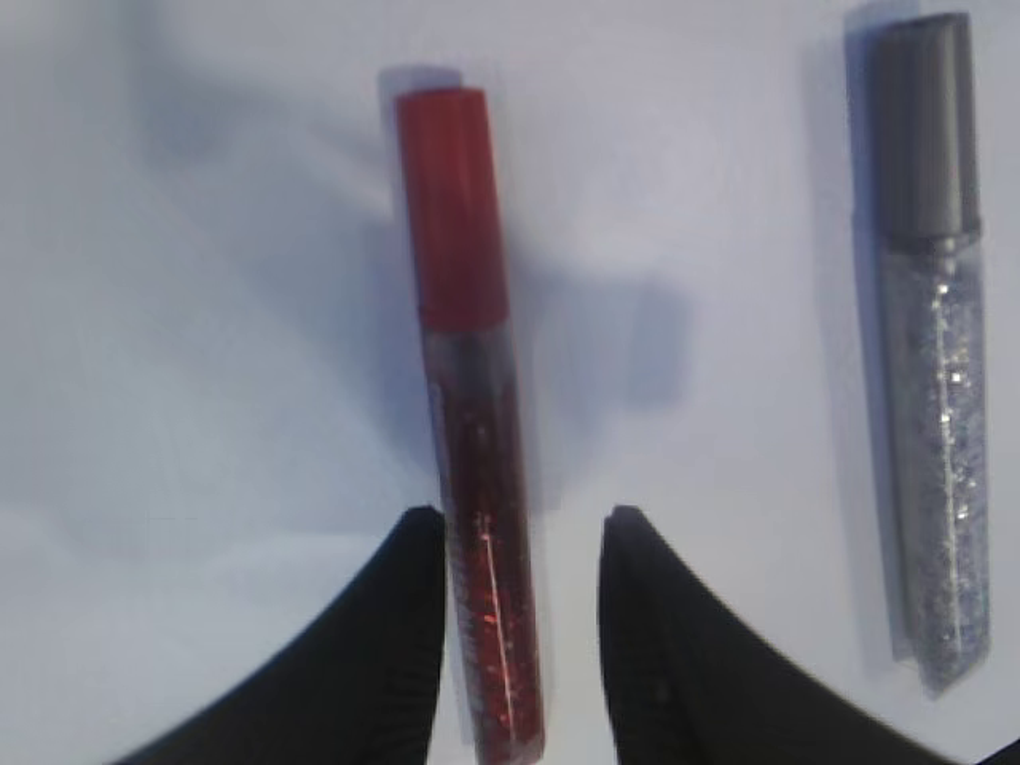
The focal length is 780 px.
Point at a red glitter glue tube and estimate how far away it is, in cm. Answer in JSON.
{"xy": [443, 123], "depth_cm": 10.3}
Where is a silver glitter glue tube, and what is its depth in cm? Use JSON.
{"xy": [921, 80], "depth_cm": 11.0}
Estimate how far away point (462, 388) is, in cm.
11.7
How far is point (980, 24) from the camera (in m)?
0.116
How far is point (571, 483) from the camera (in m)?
0.138
